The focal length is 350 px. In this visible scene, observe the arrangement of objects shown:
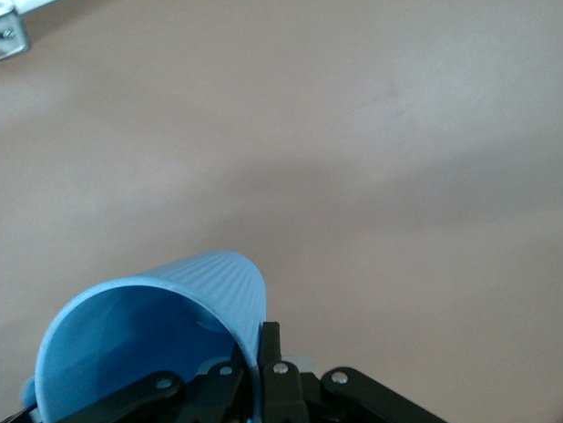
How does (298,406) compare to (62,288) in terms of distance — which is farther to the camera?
(62,288)

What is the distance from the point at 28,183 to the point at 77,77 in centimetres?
15.5

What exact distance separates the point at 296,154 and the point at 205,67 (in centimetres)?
14.0

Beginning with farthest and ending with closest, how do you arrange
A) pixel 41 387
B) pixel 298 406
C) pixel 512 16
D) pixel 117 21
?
pixel 117 21 > pixel 512 16 > pixel 41 387 > pixel 298 406

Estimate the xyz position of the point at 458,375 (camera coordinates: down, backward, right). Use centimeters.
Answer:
(19.7, -41.9, 21.3)

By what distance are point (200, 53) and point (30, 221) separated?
0.319 m

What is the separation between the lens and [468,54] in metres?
0.348

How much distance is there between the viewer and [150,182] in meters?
0.430

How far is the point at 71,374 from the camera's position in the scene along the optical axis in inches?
5.68

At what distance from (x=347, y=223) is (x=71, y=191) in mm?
349

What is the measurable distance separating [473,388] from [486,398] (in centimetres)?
2.1

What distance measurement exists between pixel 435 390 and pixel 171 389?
42.5 centimetres

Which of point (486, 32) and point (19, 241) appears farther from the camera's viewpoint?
point (19, 241)

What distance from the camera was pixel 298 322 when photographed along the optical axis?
0.438 meters

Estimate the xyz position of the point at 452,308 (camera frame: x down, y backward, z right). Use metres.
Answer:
(0.112, -0.404, 0.197)

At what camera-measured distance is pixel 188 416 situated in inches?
3.48

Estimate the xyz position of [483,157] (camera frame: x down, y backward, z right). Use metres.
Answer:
(-0.057, -0.366, 0.212)

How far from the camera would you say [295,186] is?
1.323 ft

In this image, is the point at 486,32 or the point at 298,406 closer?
the point at 298,406

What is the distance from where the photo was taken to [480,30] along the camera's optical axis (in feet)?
1.124

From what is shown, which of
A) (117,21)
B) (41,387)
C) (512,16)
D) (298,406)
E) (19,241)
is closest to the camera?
(298,406)

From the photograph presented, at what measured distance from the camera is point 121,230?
1.476 ft

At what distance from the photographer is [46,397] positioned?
13.2 cm
